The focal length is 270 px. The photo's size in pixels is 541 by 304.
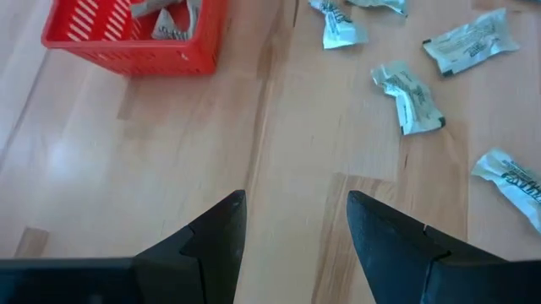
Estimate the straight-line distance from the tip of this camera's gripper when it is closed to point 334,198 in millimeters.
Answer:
79

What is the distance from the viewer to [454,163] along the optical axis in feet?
0.579

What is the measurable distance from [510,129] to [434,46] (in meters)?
0.075

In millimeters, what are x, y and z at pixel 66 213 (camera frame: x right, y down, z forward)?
(-157, 45, 205)

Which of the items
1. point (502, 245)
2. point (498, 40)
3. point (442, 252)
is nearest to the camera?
point (442, 252)

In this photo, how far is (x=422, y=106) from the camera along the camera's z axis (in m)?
0.184

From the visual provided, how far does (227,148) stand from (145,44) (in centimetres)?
8.5

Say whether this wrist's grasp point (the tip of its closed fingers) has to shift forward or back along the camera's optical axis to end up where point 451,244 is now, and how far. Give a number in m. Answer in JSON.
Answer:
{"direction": "back", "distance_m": 0.046}

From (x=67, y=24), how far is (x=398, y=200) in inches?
10.13

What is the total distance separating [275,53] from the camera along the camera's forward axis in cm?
21.7

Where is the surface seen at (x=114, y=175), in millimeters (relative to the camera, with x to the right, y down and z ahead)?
(-121, 16, 208)

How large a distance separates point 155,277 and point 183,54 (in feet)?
0.536

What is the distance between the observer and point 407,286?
6.7 centimetres

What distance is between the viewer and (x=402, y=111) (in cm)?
18.4

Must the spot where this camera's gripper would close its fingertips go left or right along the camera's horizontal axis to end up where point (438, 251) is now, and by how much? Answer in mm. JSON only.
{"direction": "right", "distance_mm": 27}

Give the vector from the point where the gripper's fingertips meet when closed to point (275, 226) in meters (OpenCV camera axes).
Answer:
(-0.009, 0.029, 0.072)

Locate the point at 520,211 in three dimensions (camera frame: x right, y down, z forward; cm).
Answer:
(15.0, 3.5, 16.4)

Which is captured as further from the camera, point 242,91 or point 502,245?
point 242,91

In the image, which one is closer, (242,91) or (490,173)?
(490,173)

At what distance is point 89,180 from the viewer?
0.690 feet

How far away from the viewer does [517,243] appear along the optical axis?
0.160m

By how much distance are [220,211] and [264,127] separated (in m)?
0.124

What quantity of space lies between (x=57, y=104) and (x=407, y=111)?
0.280 meters

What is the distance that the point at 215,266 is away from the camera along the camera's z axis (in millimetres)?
67

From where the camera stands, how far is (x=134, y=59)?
18.9 centimetres

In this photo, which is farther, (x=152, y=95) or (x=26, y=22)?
(x=26, y=22)

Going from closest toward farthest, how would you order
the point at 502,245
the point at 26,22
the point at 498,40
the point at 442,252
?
the point at 442,252 → the point at 502,245 → the point at 498,40 → the point at 26,22
